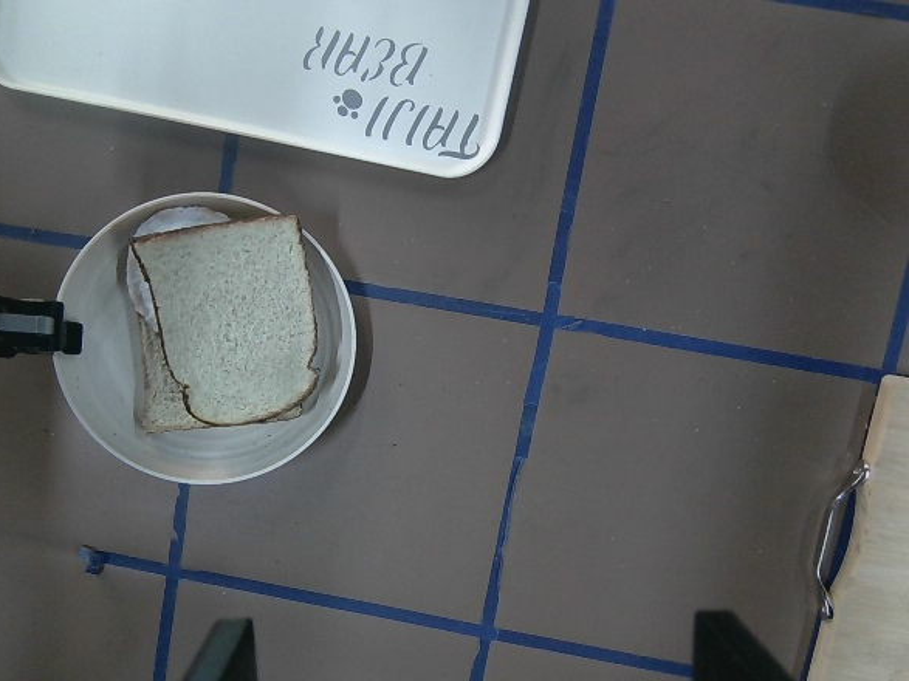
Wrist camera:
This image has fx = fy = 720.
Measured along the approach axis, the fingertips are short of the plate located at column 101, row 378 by 14.5 inches.
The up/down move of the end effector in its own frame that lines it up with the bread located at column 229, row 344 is 1.5 inches up.
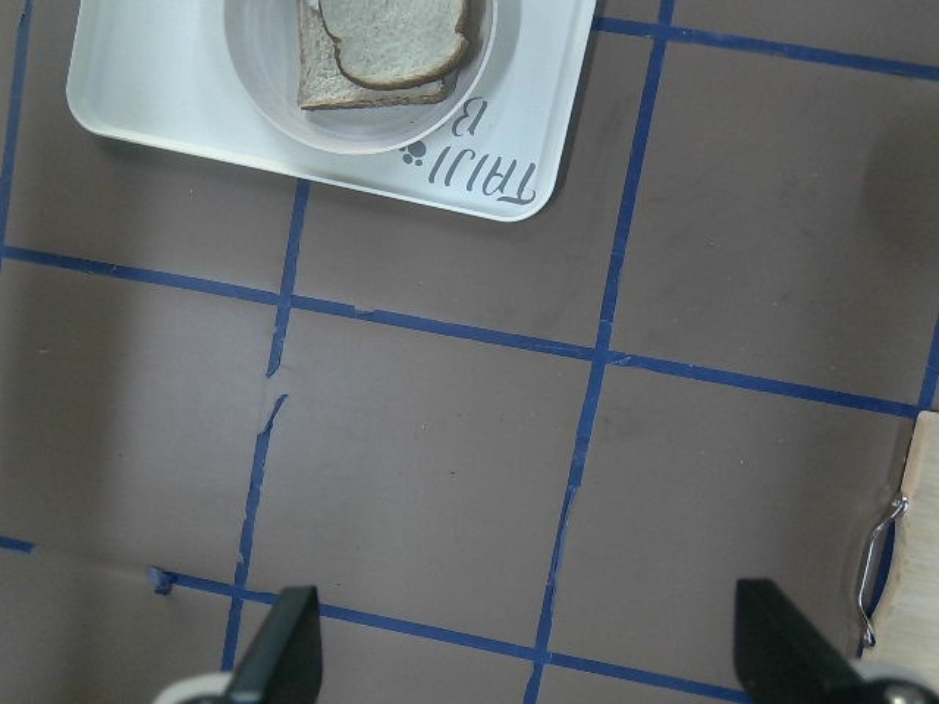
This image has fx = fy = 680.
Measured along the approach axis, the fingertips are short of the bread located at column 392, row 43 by 13.2 inches.
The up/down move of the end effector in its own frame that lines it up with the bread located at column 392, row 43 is 9.2 inches up.
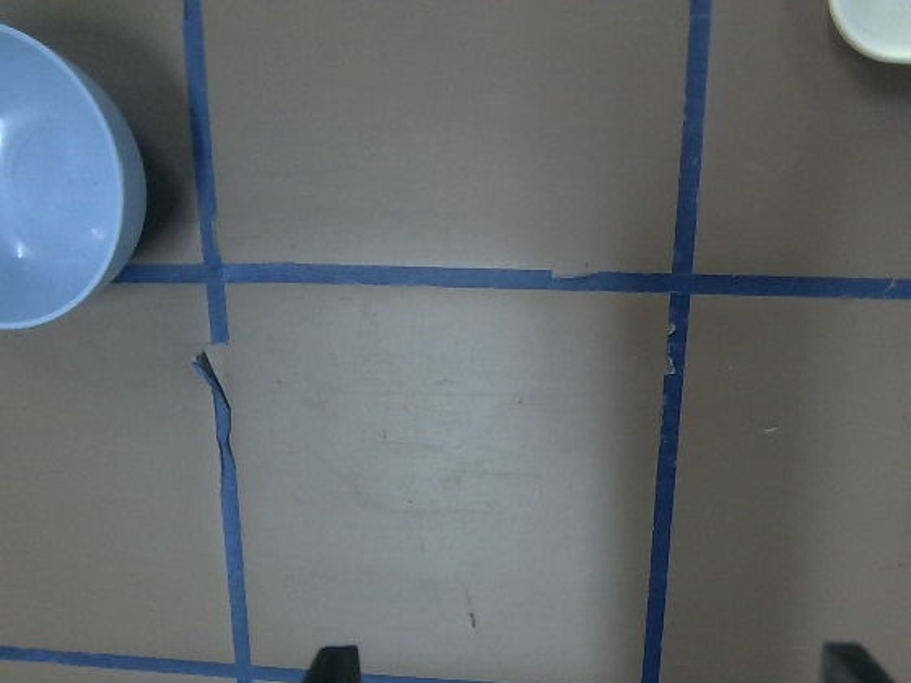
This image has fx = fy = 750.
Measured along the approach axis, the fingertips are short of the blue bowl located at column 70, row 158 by 9.1 inches.
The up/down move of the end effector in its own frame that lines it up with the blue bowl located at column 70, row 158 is 5.9 inches up.
